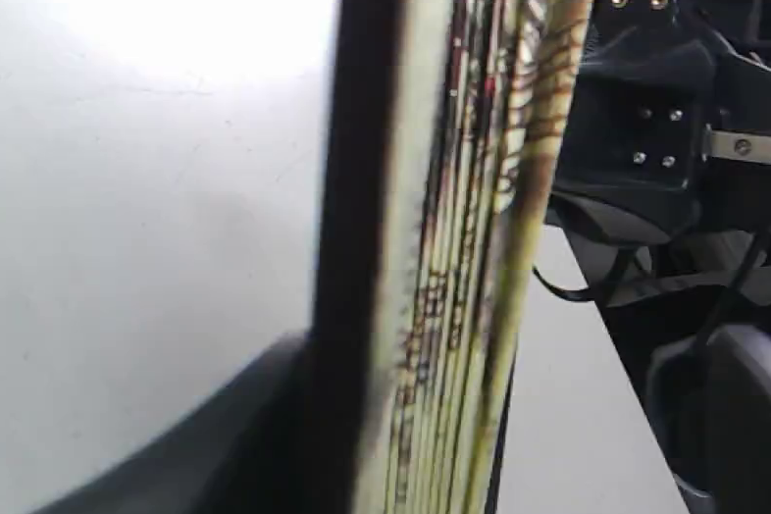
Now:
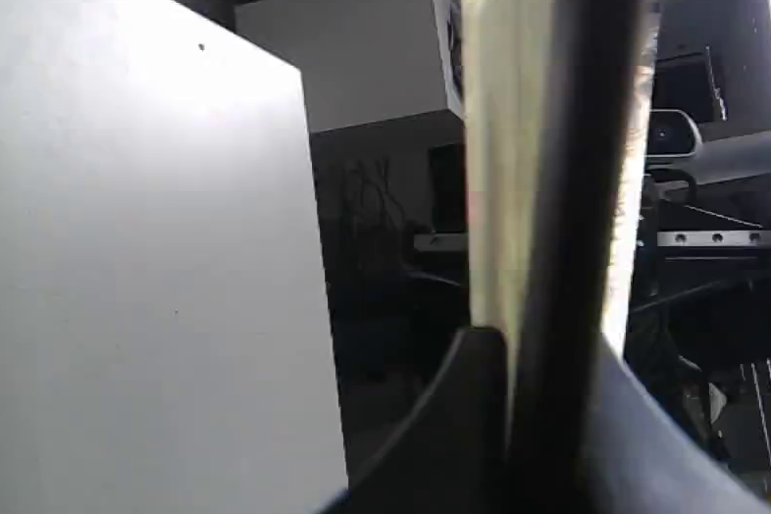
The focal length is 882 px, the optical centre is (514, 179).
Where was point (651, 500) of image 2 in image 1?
on the gripper
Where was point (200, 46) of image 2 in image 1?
out of view
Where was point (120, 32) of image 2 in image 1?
out of view
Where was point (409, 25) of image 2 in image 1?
out of view
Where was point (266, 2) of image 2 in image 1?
out of view
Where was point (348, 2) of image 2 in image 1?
out of view
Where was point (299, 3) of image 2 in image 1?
out of view
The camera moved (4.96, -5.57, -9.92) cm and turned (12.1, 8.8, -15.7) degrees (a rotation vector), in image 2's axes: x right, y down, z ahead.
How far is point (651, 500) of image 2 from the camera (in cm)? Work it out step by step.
In image 1: it moves with the camera, so can't triangulate
Estimated depth ~ 7.4 cm
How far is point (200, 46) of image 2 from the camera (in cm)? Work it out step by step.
In image 1: out of view, so can't triangulate
Estimated depth ~ 63.9 cm
